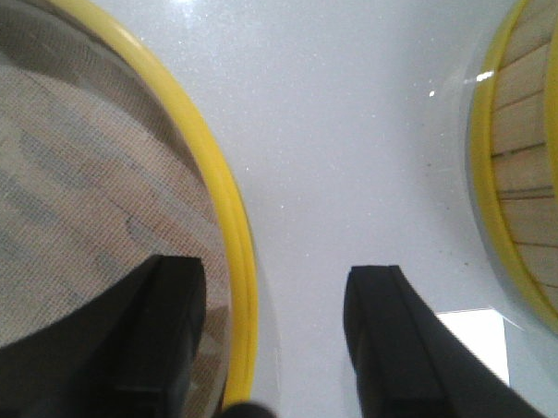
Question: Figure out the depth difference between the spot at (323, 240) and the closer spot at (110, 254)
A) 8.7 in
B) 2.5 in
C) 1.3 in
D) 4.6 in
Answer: C

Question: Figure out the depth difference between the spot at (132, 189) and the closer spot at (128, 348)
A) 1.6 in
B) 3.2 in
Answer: B

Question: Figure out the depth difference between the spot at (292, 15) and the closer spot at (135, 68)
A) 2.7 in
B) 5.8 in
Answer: A

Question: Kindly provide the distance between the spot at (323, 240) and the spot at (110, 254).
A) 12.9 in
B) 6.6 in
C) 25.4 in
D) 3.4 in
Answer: D

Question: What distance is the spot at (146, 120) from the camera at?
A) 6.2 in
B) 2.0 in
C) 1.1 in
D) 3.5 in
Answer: A

